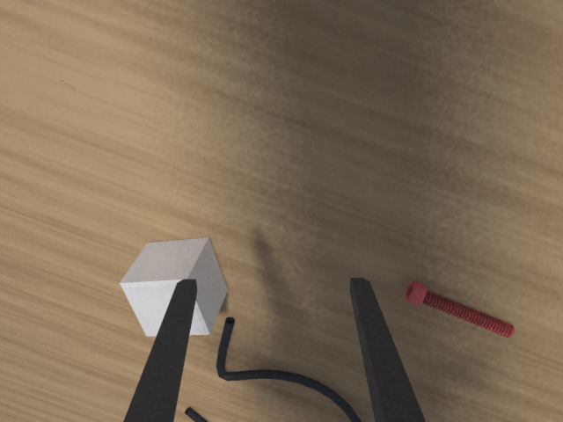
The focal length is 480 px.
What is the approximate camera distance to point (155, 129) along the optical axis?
181 millimetres

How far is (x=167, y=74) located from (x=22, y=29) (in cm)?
5.4

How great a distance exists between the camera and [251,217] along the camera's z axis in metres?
0.20

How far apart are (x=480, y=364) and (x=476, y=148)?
0.11m

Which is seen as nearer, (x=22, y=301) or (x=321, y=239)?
(x=321, y=239)

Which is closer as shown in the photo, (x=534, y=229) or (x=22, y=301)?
(x=534, y=229)

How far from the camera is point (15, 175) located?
20.5 cm

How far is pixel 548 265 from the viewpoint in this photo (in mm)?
182

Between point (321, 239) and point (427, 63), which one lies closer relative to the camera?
point (427, 63)

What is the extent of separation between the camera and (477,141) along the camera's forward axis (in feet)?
0.53

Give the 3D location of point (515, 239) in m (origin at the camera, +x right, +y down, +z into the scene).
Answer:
(0.087, 0.011, 0.179)

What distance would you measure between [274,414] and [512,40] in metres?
0.21

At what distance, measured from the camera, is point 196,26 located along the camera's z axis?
157mm

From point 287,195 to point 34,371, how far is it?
0.20m

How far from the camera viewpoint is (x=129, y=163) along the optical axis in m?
0.19

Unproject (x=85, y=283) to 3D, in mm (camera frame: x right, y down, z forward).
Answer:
(-96, 36, 234)

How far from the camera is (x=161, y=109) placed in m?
0.17
